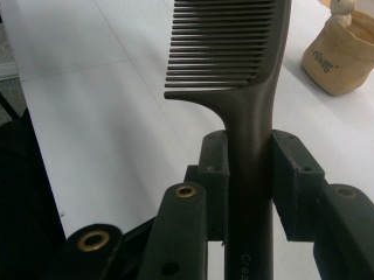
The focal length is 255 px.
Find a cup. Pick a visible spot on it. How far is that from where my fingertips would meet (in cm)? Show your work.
Where the fingertips would meet: at (245, 154), depth ≈ 11.2 cm
Cup: at (347, 55), depth ≈ 28.1 cm
Ahead = object depth - fingertip depth = 28.1 - 11.2 = 16.9 cm
Right of the fingertips ≈ 12.7 cm
Down from the fingertips ≈ -10.0 cm
Distance = √(ahead² + right² + down²) = √(16.9² + 12.7² + (-10.0)²) = 23.4 cm
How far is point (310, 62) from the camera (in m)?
0.325
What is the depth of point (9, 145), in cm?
28.4
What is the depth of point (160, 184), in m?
0.213
